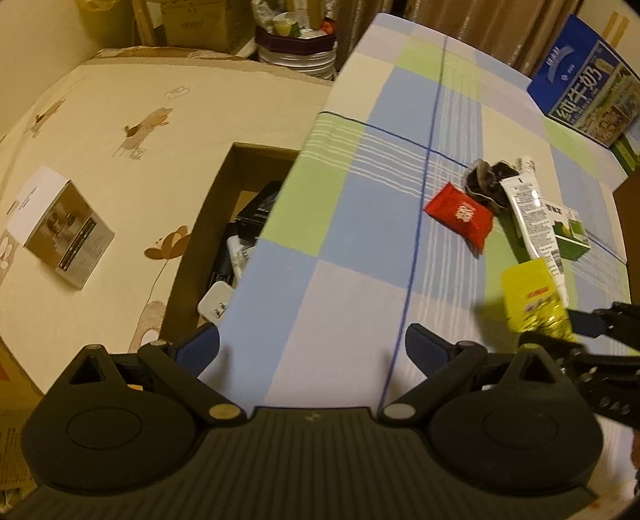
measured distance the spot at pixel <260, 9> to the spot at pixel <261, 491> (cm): 112.6
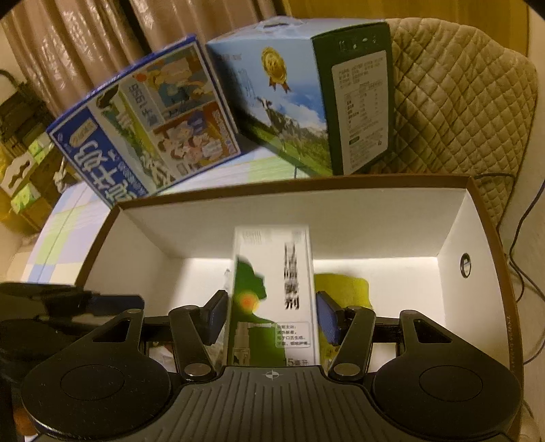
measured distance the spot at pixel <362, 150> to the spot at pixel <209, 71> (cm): 24.0
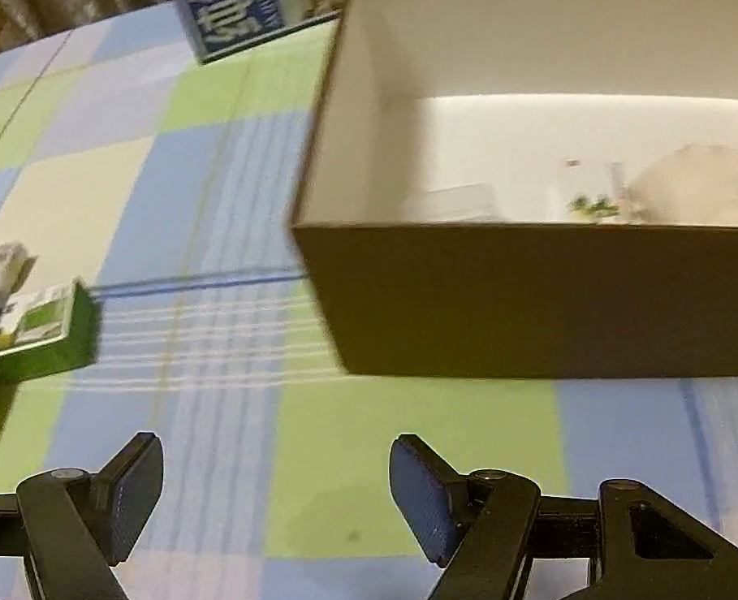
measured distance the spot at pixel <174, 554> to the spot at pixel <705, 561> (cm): 27.4
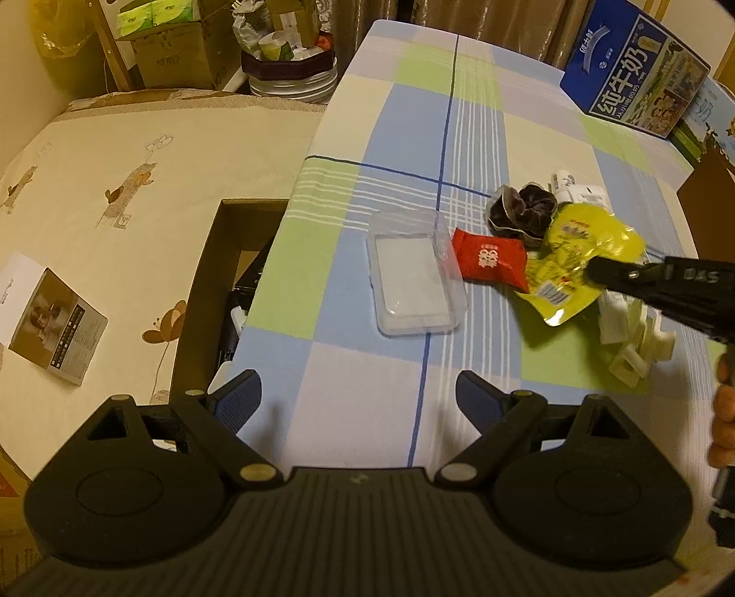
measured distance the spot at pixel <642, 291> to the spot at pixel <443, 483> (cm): 18.8
